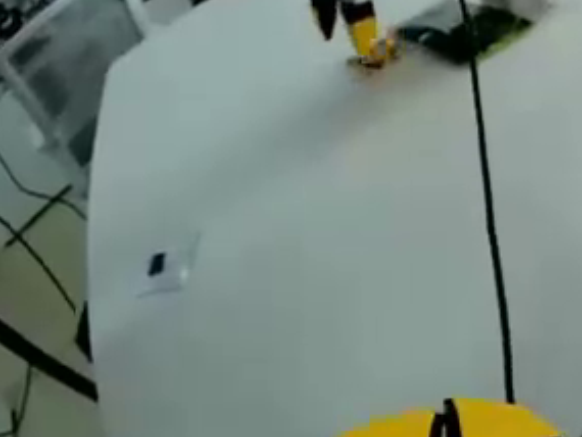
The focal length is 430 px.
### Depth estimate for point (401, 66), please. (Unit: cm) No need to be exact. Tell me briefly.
Point (401, 66) sits 43 centimeters from the camera.

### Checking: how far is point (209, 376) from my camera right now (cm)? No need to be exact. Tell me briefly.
Point (209, 376) sits 29 centimeters from the camera.

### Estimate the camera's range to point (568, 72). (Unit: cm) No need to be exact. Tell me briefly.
In camera coordinates, point (568, 72) has a depth of 32 centimeters.

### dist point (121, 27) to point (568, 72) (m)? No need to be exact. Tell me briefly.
Point (121, 27) and point (568, 72) sit about 1.13 meters from each other.

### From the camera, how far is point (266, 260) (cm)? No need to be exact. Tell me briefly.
Point (266, 260) appears at a camera distance of 33 centimeters.

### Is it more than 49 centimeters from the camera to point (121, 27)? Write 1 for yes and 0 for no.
1

